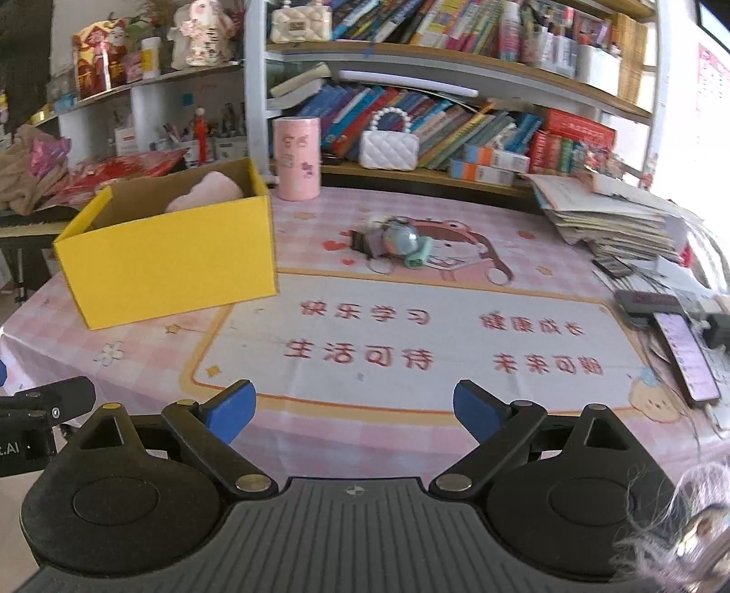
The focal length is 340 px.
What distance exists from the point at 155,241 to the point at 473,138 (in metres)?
0.689

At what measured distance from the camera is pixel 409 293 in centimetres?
39.2

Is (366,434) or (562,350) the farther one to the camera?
(562,350)

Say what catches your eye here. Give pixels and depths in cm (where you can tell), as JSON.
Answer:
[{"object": "yellow cardboard box", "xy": [173, 260], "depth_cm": 30.7}, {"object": "pink cylinder tin", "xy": [296, 157], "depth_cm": 58.5}, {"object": "white quilted handbag", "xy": [388, 148], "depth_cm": 67.5}, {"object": "phone", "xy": [685, 356]}]

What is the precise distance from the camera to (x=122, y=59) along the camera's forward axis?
2.040 ft

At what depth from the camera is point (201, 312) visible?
0.349 meters

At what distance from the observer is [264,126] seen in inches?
26.14

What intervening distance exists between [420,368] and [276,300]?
0.175m

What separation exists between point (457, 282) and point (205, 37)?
0.732 metres

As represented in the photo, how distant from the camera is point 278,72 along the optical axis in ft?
2.423

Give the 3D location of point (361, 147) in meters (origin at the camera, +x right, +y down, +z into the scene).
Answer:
(0.017, -0.340, 0.691)

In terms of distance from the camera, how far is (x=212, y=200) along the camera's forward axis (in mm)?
379

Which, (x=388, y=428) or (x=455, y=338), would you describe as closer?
(x=388, y=428)

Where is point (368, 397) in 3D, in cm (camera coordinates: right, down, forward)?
(1.2, 7.6, 27.1)

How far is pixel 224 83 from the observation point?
0.849 m

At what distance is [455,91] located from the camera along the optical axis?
625 mm

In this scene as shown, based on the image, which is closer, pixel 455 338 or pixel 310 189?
pixel 455 338

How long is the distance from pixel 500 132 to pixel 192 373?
77.2 cm
